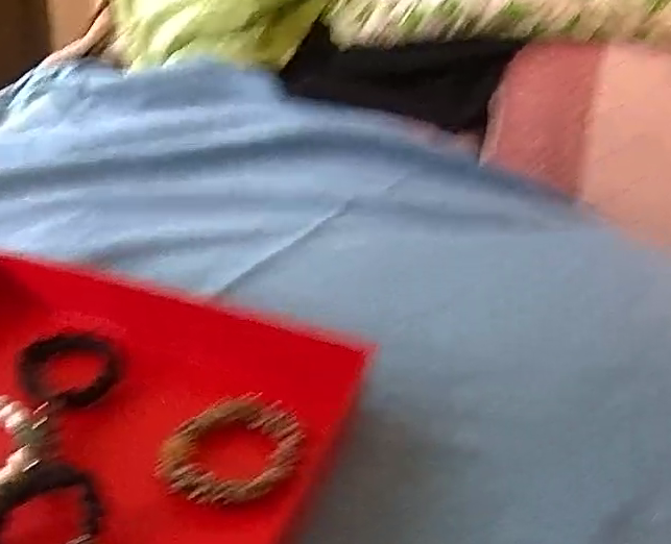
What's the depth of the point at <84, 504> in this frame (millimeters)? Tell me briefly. The depth of the point at <84, 504> is 217 mm.
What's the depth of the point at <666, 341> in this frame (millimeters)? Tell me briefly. The depth of the point at <666, 341> is 395 mm.
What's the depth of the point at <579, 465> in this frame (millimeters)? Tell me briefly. The depth of the point at <579, 465> is 286 mm.
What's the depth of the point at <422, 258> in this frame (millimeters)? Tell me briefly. The depth of the point at <422, 258> is 450 mm.
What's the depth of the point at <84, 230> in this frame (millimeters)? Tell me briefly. The depth of the point at <84, 230> is 426 mm.
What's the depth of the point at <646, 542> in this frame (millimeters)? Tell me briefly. The depth of the point at <646, 542> is 246 mm.
